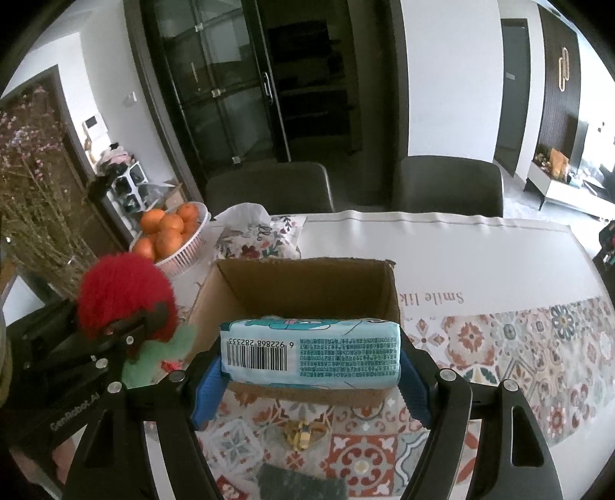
How far is the light-blue tissue pack from where the picture was taken? Measure in m.
0.084 m
Does the photo show a small yellow toy? Write 1 for yes and 0 for no.
1
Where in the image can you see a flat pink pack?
I can't spot any flat pink pack.
How far off is the box at (308, 285) from whoever took this picture? Measure in m.
0.320 m
